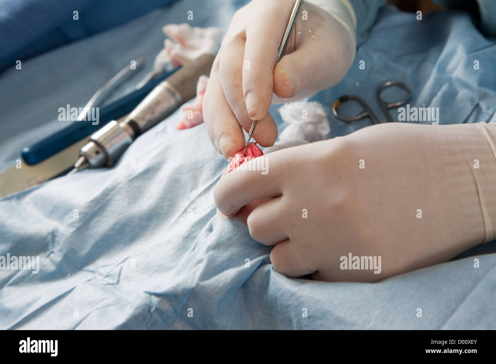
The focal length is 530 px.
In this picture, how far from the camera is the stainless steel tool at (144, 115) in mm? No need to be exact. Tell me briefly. Roughly 446 mm from the viewpoint.
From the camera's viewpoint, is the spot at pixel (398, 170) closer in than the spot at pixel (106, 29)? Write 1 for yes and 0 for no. 1
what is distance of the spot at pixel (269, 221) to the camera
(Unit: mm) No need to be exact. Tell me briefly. Approximately 310 mm.
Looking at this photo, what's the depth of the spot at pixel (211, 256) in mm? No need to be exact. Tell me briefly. Roughly 315 mm from the viewpoint.
